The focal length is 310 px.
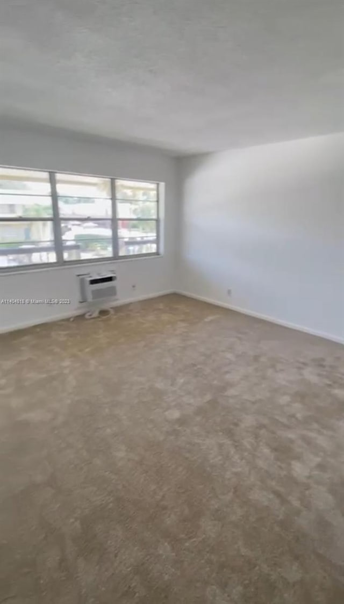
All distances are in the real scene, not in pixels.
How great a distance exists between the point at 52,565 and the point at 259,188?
433 cm

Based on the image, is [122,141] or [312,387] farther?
[122,141]

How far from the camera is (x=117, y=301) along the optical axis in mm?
5047

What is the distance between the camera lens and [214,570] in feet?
4.48

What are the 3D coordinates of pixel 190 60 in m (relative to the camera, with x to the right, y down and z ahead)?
(0.11, -1.39, 1.78)

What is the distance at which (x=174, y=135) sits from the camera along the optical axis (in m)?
3.60

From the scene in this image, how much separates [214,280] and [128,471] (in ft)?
12.1

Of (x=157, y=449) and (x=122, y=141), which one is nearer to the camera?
(x=157, y=449)

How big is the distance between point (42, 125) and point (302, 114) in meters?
2.65

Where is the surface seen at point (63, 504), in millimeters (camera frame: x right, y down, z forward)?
(-588, 1094, 1665)

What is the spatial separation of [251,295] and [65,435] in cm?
333

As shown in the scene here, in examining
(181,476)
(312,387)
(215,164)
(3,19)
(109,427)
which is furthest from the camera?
(215,164)

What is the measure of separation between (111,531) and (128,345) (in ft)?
7.23

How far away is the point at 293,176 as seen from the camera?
12.6ft

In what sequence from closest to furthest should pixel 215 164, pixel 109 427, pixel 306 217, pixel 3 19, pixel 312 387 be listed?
pixel 3 19 < pixel 109 427 < pixel 312 387 < pixel 306 217 < pixel 215 164

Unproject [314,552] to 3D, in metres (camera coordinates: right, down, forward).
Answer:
(0.67, 1.18, 1.45)

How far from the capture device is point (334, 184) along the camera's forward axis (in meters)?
3.52

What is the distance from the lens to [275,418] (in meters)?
2.39

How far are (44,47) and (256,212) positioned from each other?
3274 millimetres

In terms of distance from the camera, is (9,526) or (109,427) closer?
(9,526)

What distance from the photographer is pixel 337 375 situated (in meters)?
3.02

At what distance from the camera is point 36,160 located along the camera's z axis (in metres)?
3.76

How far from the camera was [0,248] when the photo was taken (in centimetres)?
380
